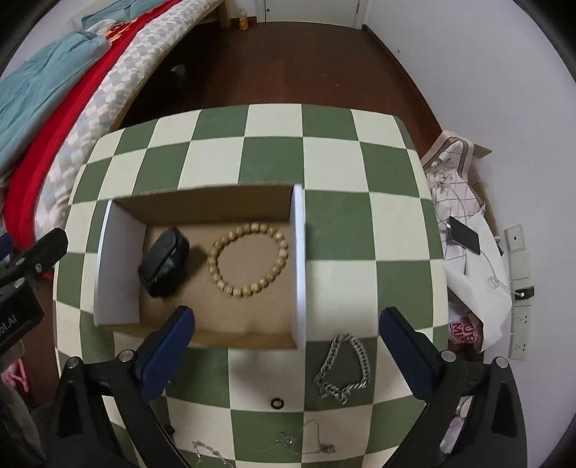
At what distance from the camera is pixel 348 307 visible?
0.202 metres

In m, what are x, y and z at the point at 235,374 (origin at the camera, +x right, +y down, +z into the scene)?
(-0.049, 0.124, 0.182)

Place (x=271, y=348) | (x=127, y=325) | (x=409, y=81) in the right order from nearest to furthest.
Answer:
(x=271, y=348), (x=127, y=325), (x=409, y=81)

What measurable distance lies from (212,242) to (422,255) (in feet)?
0.747

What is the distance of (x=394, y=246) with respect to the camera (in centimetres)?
21.9

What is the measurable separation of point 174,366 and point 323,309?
0.492 feet

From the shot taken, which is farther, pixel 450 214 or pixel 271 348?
pixel 450 214

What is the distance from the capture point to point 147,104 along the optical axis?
0.832 metres

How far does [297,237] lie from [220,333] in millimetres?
114

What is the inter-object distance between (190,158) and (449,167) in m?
0.671

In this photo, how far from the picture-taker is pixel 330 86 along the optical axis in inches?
34.34

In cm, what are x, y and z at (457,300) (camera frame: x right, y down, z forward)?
(46.5, 15.2, 46.1)

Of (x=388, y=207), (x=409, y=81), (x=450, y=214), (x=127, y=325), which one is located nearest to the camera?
(x=127, y=325)

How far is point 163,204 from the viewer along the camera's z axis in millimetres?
173

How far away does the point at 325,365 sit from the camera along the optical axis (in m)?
0.185

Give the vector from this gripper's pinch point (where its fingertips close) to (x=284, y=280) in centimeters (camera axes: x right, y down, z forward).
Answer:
(-0.3, -0.3, 7.7)

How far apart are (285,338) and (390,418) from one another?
16.4 centimetres

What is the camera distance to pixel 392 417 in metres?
0.169

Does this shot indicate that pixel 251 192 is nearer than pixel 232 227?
Yes

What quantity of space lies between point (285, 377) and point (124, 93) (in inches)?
25.52

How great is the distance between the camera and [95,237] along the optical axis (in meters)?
0.213

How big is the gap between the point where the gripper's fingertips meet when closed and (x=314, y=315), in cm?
8.1

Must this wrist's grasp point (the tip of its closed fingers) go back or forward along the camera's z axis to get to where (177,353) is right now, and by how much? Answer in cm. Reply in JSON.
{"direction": "back", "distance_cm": 4.8}

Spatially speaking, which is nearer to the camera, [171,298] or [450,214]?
[171,298]

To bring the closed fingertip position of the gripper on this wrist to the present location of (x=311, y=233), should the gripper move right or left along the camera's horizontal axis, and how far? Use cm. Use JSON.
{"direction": "right", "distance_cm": 2.3}

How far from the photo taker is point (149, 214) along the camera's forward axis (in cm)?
18.8

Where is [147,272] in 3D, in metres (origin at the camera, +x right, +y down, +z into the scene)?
(-0.115, 0.023, 0.158)
